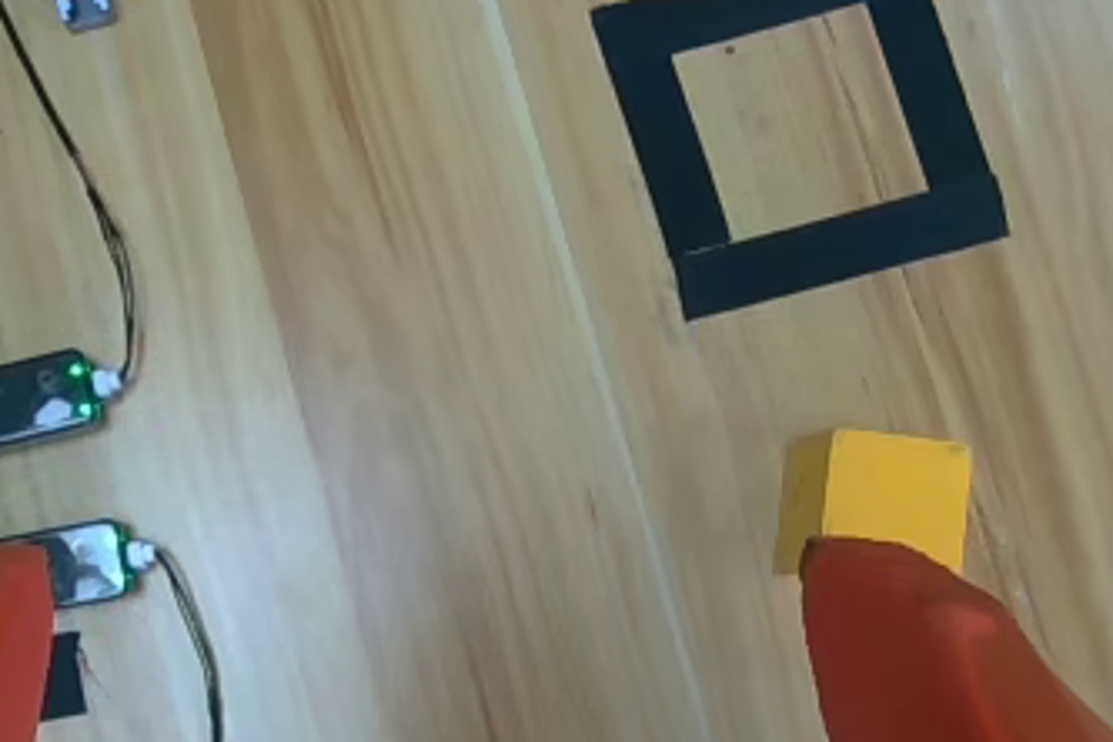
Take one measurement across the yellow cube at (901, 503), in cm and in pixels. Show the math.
Physical size ≈ 4.9 cm
Edges: (783, 503), (967, 503)
Size in the image = 967 - 783 = 184 px
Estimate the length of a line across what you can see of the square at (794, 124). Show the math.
Physical size ≈ 10.1 cm
Edges: (643, 166), (959, 79)
Size in the image = √((959 - 643)² + (166 - 79)²) = 328 px
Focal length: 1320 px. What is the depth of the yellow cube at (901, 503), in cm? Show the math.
Distance from the camera = focal length · physical size / size in the image = 1320 · 4.9 / 184 = 35.2 cm
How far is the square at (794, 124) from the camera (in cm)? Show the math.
Distance from the camera = focal length · physical size / size in the image = 1320 · 10.1 / 328 = 40.6 cm
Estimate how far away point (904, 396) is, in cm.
39.2
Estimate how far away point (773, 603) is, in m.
0.388
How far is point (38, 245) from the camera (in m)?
0.402
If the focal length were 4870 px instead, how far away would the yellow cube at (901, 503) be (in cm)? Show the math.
Distance from the camera = focal length · physical size / size in the image = 4870 · 4.9 / 184 = 129.7 cm
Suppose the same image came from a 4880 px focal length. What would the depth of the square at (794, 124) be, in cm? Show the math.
Distance from the camera = focal length · physical size / size in the image = 4880 · 10.1 / 328 = 150.3 cm
